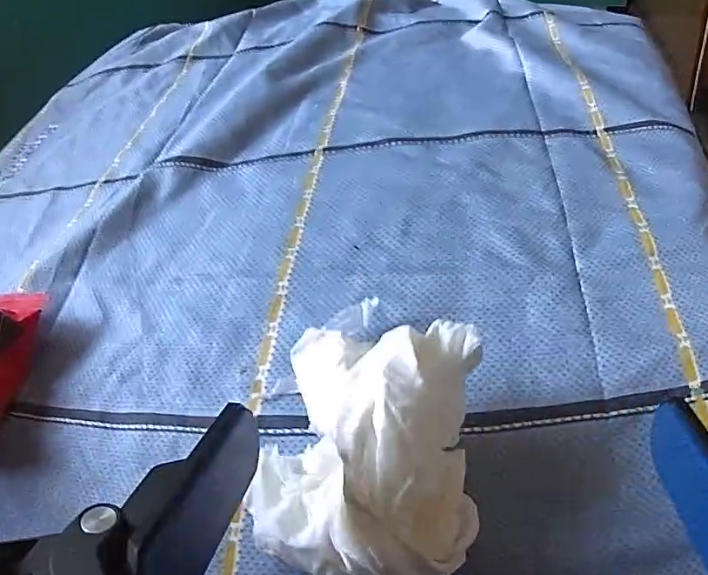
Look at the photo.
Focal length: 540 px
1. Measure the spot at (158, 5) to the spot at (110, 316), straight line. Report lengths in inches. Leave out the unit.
46.6
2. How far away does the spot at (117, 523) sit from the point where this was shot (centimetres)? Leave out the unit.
7.4
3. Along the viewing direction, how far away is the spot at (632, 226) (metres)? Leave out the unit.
0.209
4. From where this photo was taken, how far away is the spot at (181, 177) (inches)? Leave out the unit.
11.7
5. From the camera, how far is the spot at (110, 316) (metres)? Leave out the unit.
0.234
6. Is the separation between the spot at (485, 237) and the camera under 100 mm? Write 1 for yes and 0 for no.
0
